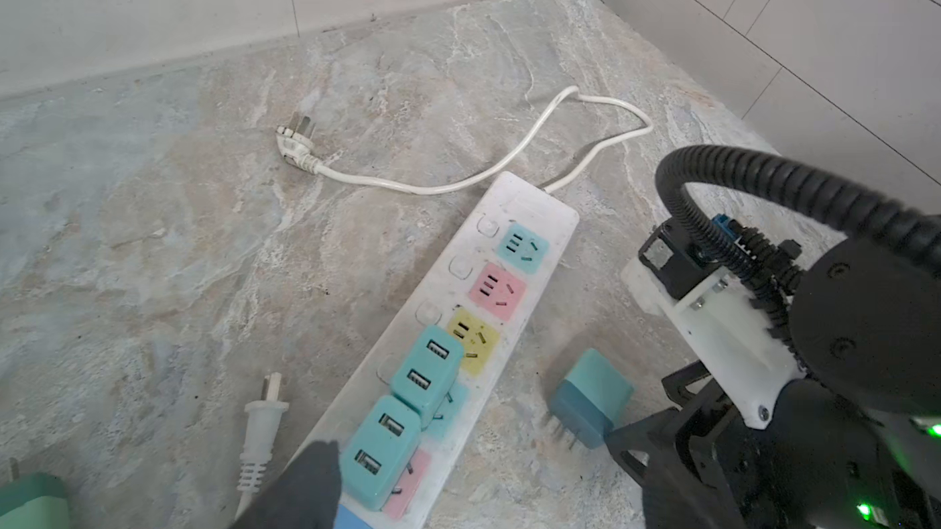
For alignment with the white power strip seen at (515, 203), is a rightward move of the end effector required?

yep

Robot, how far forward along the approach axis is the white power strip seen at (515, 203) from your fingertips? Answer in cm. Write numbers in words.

twenty-seven centimetres

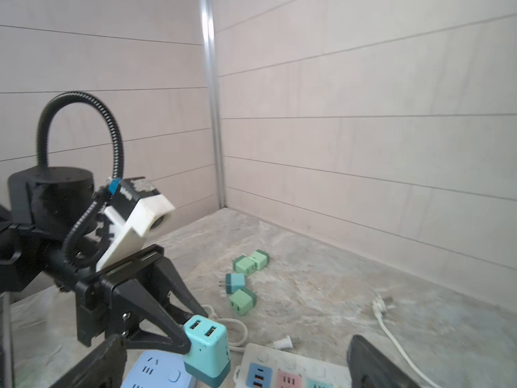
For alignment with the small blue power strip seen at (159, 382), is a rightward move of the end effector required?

nope

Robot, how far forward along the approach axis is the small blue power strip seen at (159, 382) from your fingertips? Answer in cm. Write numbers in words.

thirteen centimetres

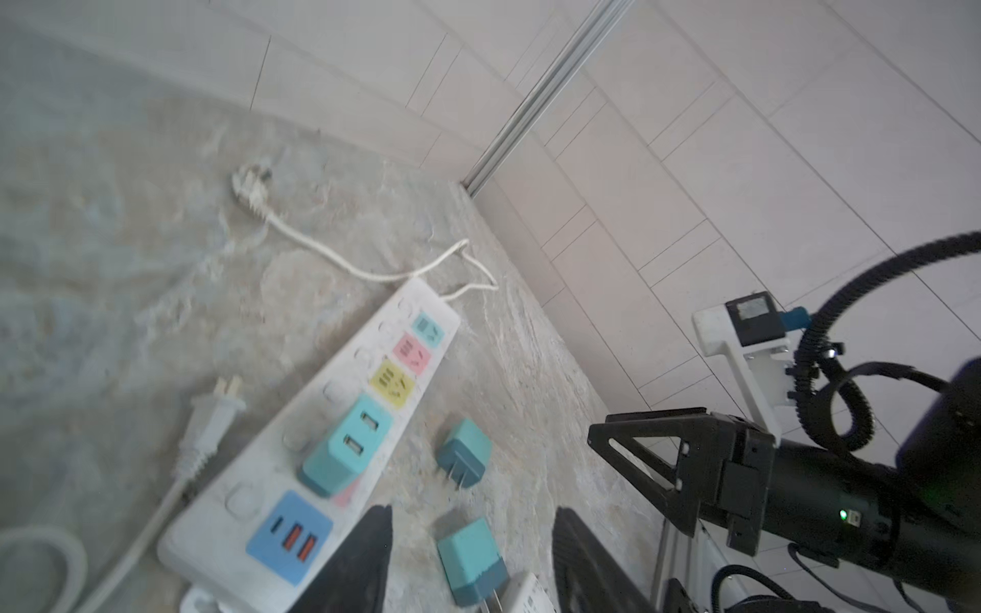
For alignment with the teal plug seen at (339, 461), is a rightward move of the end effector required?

nope

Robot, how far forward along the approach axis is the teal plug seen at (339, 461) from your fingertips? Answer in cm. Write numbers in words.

seven centimetres

